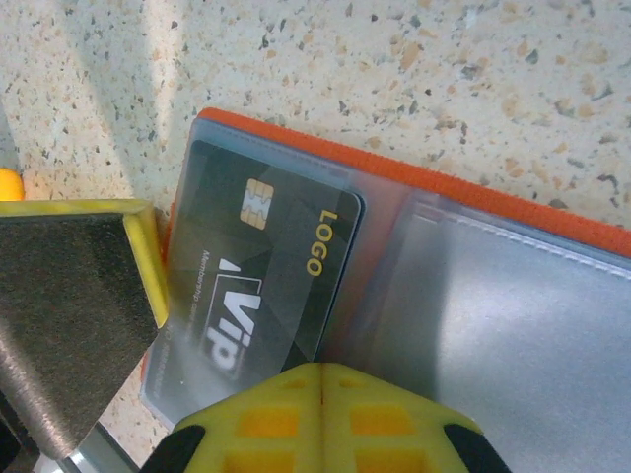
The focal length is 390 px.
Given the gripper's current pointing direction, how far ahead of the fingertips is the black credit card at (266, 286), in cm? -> About 1.8 cm
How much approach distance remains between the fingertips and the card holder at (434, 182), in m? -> About 0.010 m
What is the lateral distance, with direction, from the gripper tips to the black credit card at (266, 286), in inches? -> 0.6 in to the left
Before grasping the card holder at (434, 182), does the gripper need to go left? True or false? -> False
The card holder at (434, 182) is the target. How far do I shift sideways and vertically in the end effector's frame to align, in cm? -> 2.3 cm to the right, 4.7 cm up
